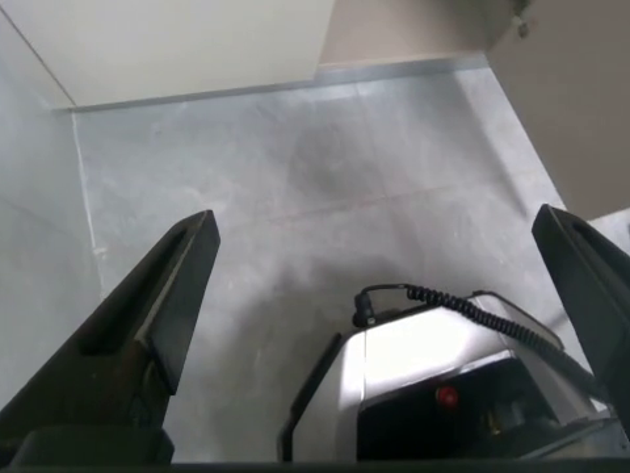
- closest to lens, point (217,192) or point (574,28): point (574,28)
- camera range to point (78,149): 66 cm
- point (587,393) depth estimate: 57 cm
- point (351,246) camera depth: 69 cm
